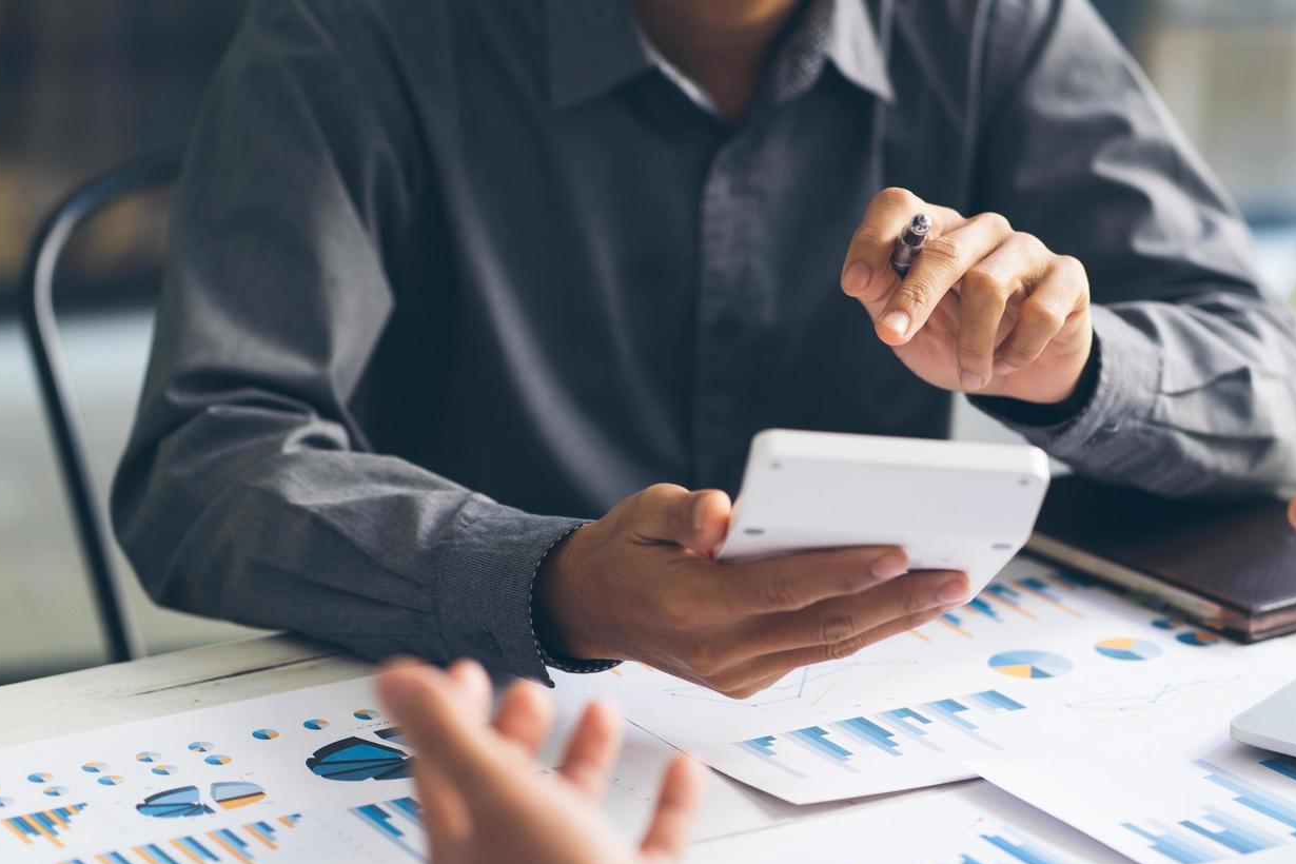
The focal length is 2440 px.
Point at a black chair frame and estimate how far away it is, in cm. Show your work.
Location: (60, 387)
Edge pixels: (79, 191), (113, 661)
Apparent span = √((113 - 79)² + (661 - 191)²) = 471 px
Real span ≈ 27.0 cm
Depth = focal length × real span / apparent span = 2440 × 27.0 / 471 = 139.9 cm
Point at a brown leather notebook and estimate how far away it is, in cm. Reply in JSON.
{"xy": [1191, 553], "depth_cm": 126.7}
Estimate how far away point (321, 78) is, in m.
1.320
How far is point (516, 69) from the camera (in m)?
1.374
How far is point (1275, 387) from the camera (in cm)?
135.6
